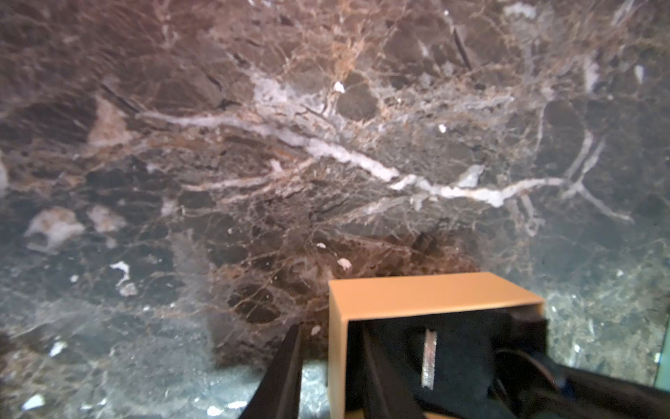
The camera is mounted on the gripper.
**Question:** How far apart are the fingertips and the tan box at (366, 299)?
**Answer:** 1.0 inches

